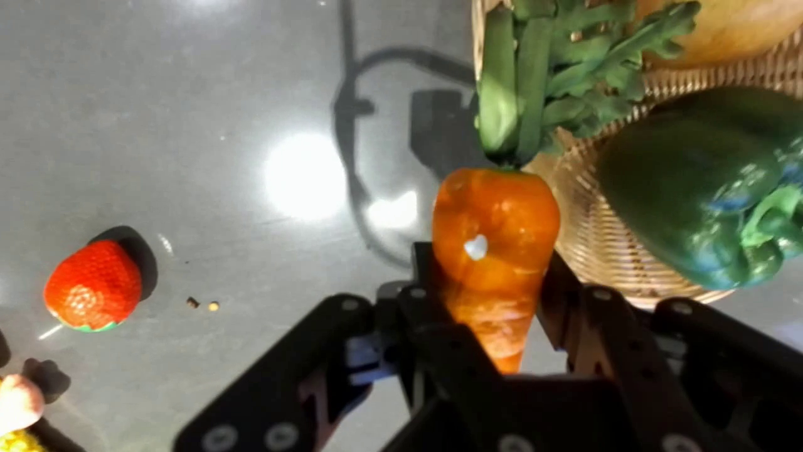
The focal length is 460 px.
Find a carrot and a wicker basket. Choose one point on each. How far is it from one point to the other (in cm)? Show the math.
Carrot: at (495, 242), depth: about 13.3 cm
Wicker basket: at (611, 251), depth: about 23.9 cm
Offset in the image plane: about 8.2 cm
Depth offset = 23.9 - 13.3 = 10.6 cm
Distance = sqrt(offset in the image plane^2 + depth offset^2) = sqrt(8.2^2 + 10.6^2) = 13.4 cm
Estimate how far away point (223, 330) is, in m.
0.29
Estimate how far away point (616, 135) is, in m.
0.23
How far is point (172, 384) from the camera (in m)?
0.31
